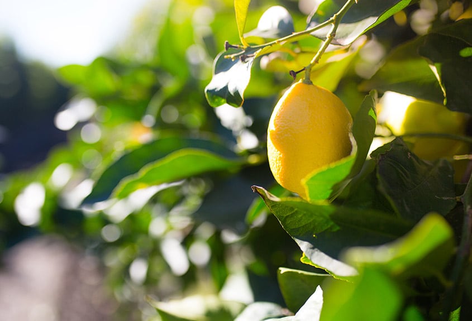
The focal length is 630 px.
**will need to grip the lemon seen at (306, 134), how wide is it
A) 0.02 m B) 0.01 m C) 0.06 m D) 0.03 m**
C

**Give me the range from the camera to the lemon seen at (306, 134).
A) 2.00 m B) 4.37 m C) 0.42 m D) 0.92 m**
C

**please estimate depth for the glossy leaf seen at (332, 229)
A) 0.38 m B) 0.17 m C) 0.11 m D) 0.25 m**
A

